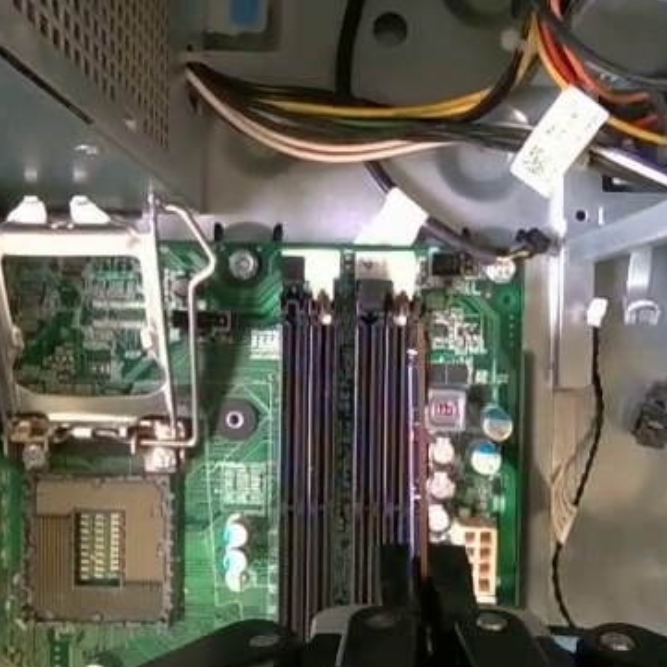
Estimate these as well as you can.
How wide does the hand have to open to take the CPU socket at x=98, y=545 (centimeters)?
About 4.0 centimeters.
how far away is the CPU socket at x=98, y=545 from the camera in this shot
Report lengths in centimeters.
About 20.5 centimeters.
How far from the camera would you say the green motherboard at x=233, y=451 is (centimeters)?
About 20.6 centimeters.
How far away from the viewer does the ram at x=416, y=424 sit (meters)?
About 0.197 meters.
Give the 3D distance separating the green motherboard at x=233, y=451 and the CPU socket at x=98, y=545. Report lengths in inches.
About 1.8 inches.
